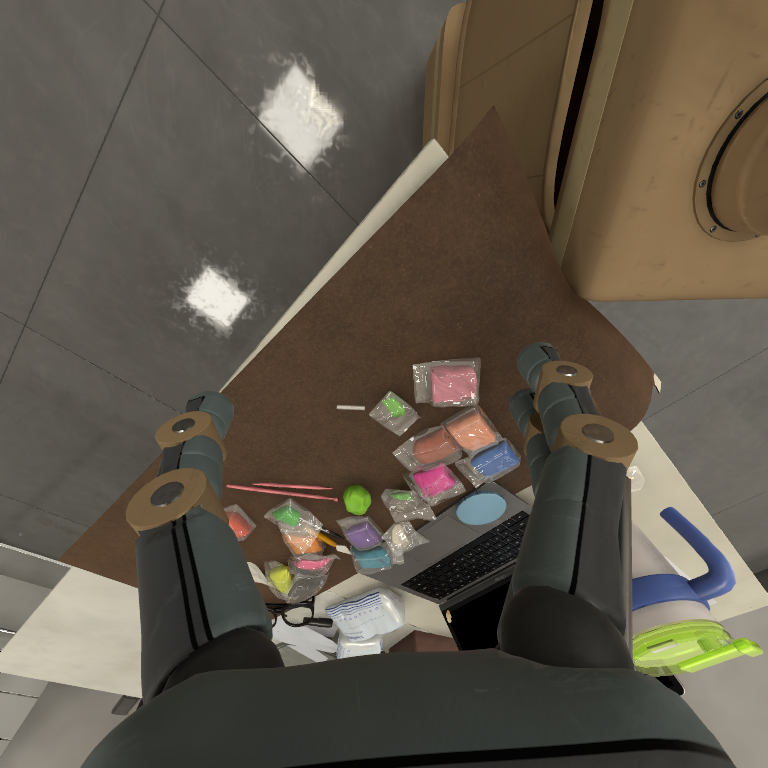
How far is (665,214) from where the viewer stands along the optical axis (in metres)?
0.269

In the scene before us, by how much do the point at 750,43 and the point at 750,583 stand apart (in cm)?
94.8

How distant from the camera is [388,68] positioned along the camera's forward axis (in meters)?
0.768

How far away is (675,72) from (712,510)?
2453mm

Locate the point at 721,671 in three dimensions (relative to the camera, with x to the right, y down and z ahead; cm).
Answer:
(221.4, 188.6, 206.1)

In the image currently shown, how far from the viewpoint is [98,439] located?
1341mm

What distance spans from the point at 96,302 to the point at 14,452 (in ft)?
3.022

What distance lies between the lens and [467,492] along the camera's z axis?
18.49 inches

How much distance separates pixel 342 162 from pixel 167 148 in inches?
18.16

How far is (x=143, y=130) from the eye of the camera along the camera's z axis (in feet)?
2.664

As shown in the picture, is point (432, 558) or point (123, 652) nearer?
point (432, 558)

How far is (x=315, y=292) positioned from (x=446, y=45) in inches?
24.82

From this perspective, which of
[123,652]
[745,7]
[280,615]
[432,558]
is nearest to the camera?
[745,7]

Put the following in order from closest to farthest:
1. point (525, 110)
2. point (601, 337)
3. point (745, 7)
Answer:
point (745, 7) → point (601, 337) → point (525, 110)

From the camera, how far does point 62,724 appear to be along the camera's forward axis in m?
1.732

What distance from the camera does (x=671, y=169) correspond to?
0.252m

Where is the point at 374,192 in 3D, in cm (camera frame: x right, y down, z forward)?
(-2.7, -55.1, 90.4)

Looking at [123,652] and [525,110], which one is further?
[123,652]

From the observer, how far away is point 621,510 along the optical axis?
6.1 centimetres

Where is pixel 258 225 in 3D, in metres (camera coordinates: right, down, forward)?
(-0.374, -0.473, 0.937)

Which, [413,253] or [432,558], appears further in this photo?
[432,558]

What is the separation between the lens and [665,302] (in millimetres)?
1114

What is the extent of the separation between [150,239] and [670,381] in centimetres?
196.3
